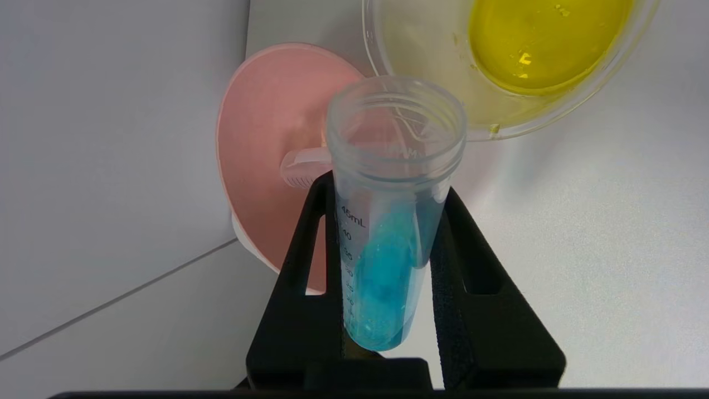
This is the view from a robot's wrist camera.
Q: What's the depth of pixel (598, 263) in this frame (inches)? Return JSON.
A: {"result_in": 8.2}
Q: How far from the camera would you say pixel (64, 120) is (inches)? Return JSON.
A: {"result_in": 8.5}
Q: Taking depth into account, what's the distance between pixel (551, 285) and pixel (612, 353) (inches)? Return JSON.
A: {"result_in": 2.1}
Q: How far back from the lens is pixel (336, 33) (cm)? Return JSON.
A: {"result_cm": 25.0}
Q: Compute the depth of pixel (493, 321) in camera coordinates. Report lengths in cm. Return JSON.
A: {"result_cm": 7.1}
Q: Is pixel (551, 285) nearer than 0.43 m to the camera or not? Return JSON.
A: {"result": true}
